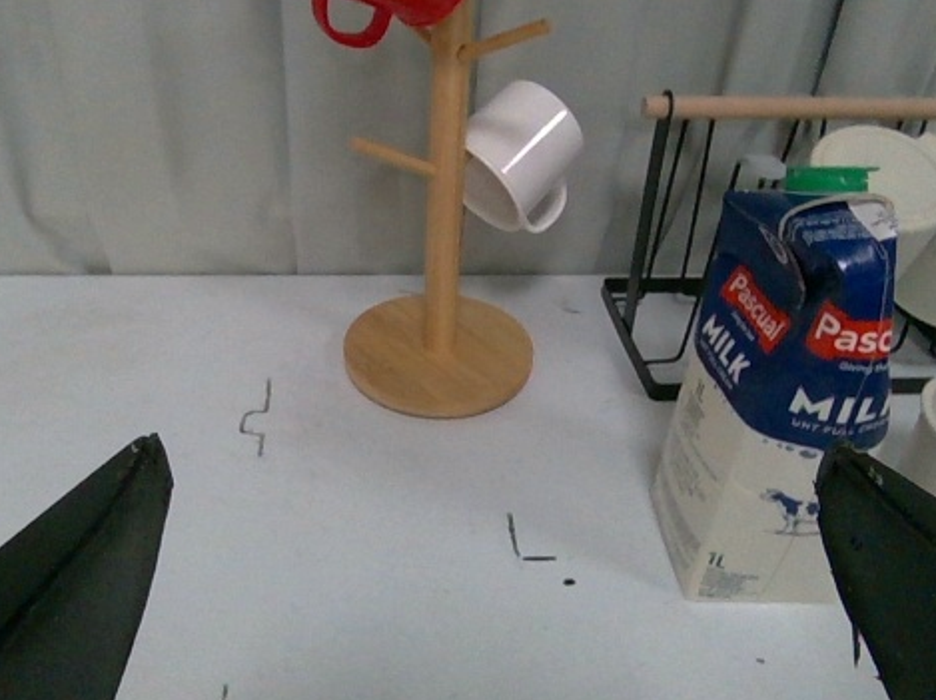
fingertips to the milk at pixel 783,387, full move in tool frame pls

Right: 13.6 cm; down: 11.9 cm; forward: 16.4 cm.

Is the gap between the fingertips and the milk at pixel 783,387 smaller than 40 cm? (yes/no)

Yes.

